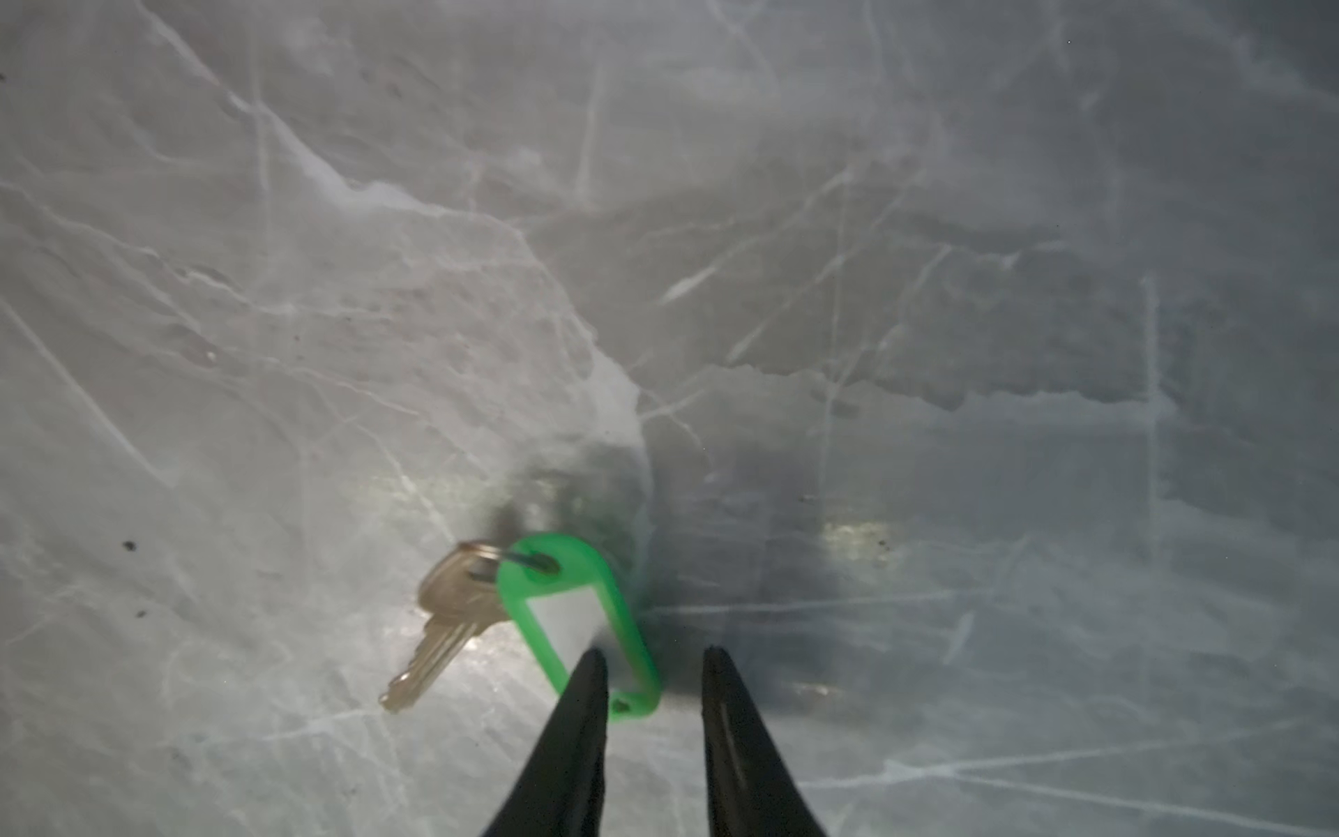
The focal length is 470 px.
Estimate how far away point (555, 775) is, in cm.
6.4
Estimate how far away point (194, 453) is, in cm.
10.7
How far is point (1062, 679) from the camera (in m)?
0.09
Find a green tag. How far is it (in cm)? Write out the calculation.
Pixel: (569, 612)
Edges: (535, 657), (624, 602)
Size in pixels = sqrt((624 - 535)^2 + (657 - 602)^2) = 105 px
Real size: about 2.3 cm
Depth = focal length * real size / size in pixels = 470 * 2.3 / 105 = 10.3 cm
